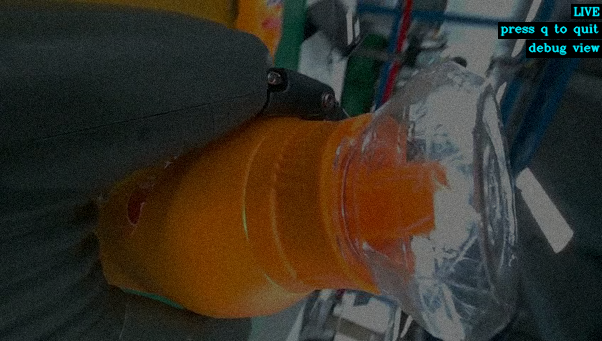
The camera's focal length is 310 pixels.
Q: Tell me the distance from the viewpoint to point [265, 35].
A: 45.8 centimetres.
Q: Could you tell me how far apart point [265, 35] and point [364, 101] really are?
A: 145.2 centimetres.
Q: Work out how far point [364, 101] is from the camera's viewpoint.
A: 183.0 centimetres.
